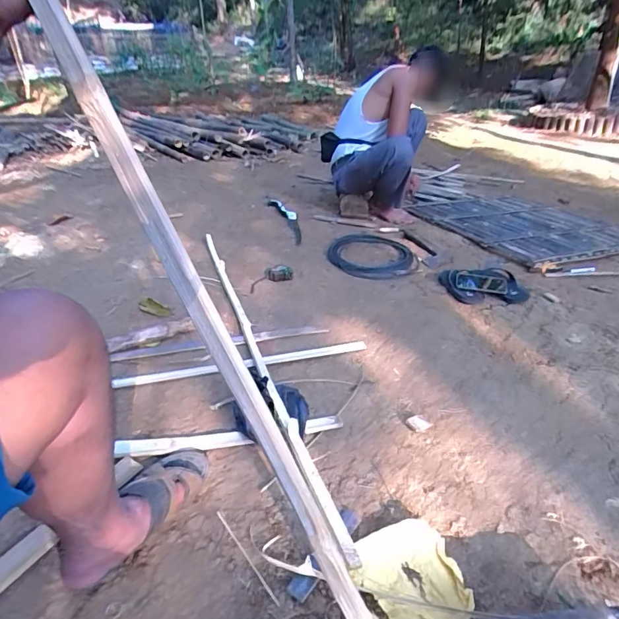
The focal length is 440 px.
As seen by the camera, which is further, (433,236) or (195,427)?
(433,236)

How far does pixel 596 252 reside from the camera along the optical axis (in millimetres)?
1800

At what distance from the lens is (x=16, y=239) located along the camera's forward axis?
6.585 ft

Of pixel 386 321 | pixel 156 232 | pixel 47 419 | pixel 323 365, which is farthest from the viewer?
pixel 386 321

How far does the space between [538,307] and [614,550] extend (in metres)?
0.814

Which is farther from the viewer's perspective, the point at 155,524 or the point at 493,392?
the point at 493,392

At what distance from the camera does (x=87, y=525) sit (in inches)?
22.93

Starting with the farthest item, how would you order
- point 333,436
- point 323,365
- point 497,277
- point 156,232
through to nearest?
point 497,277 > point 323,365 > point 333,436 > point 156,232

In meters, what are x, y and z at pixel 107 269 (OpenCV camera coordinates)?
(-0.769, -0.152, 1.689)

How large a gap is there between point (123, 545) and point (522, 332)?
1134 mm

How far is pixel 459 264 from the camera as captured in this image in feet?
5.925

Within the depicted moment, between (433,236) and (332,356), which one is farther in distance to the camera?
(433,236)

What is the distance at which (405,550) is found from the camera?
2.314 feet

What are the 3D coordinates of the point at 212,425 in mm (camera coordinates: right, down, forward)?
(-211, 252, 965)

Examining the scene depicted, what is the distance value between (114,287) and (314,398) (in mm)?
914

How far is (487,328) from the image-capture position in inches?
51.66

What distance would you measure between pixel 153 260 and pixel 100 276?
211 mm

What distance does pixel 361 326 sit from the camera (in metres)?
1.314

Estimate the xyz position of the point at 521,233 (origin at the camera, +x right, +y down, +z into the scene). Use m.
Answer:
(0.928, -0.333, 1.937)

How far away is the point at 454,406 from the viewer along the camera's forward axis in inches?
39.62

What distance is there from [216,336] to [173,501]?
0.519 m

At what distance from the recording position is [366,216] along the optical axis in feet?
6.806

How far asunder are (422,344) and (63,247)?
1564 millimetres
